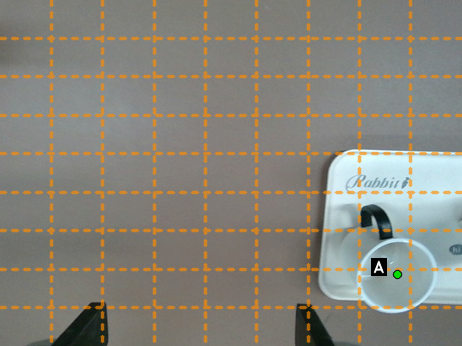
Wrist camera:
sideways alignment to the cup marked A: Right 10.3 inches.
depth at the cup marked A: 17.9 inches.
